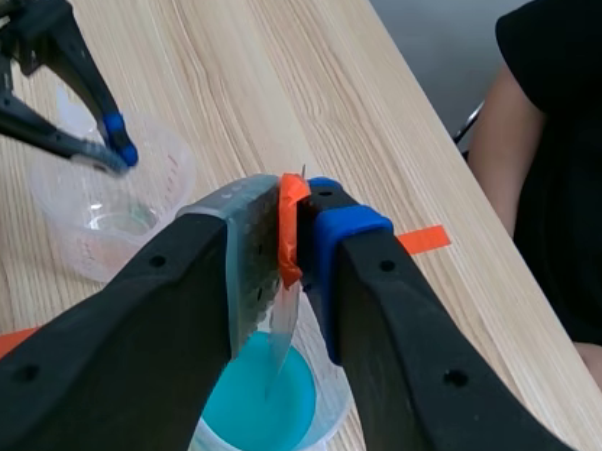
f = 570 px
Pixel (313,71) — depth? Use a full sentence. -> The picture puts pixel (313,71) at a depth of 552 mm.
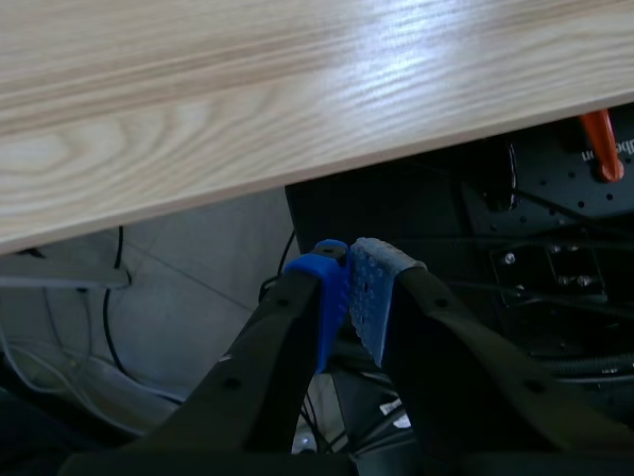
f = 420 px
Pixel (229,35) — depth? Use a full sentence. -> The picture puts pixel (229,35) at a depth of 161 mm.
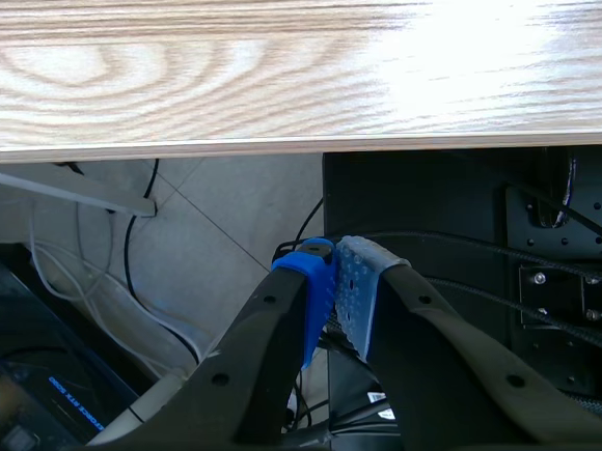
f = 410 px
Pixel (476,176) — depth? Use a full sentence. -> The picture puts pixel (476,176) at a depth of 367 mm.
